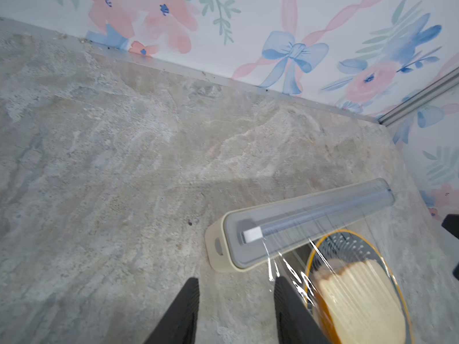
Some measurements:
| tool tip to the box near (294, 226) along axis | 0.111 meters. |
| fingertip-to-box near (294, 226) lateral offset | Right: 0.065 meters. |
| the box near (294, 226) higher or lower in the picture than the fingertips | Higher. |
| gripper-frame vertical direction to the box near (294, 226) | Down. |
